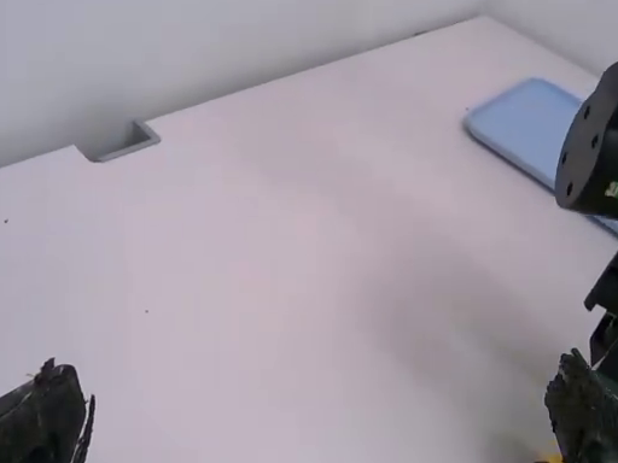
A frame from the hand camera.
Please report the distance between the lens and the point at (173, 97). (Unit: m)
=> 0.467 metres.
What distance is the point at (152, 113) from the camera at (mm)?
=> 461 millimetres.
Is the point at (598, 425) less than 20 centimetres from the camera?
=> Yes.
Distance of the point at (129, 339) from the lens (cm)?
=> 29.1 centimetres.
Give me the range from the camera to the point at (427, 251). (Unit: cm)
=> 41.2 centimetres.
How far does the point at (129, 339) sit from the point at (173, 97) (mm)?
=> 268 millimetres.
